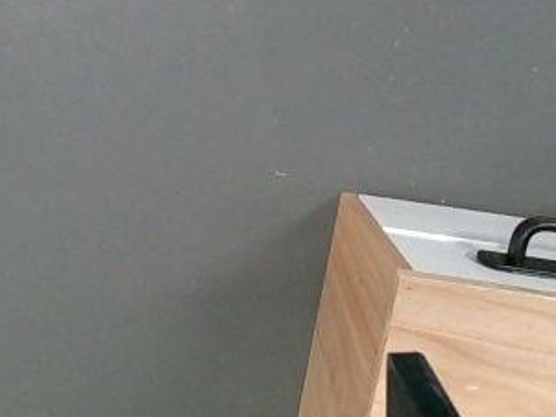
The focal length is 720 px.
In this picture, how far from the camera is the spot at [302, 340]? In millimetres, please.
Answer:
657 mm
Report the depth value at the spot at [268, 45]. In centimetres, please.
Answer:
59.2 cm
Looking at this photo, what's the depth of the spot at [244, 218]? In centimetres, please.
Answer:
62.6 cm
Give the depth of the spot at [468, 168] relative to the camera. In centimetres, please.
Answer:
62.9 cm
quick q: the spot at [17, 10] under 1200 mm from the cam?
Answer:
yes
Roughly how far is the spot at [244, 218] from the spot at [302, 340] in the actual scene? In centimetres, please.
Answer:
12.3 cm
